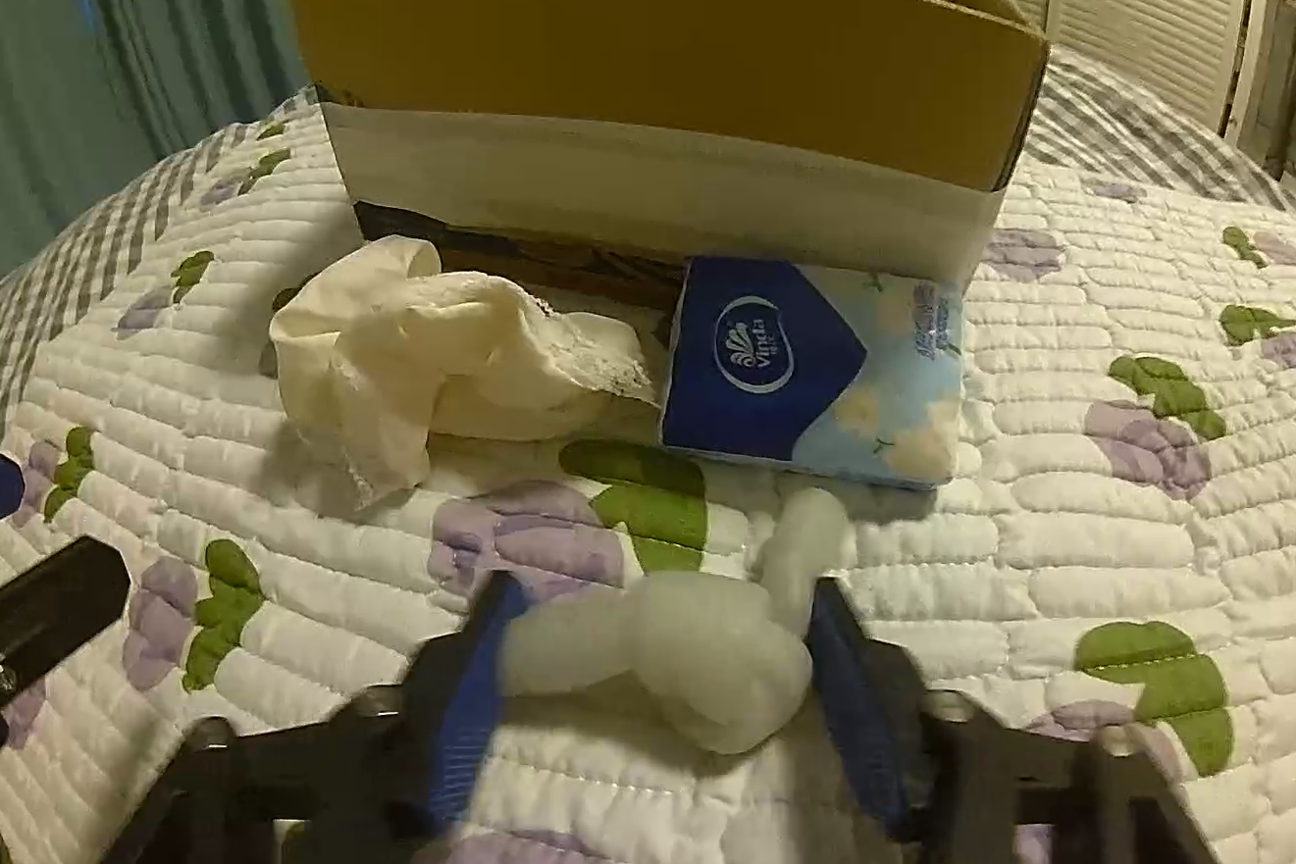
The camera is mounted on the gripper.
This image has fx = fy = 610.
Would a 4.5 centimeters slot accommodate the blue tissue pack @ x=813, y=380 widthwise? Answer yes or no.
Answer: No.
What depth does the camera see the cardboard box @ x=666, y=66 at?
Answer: 12.4 centimeters.
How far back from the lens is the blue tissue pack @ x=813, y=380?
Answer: 13.8 centimeters.
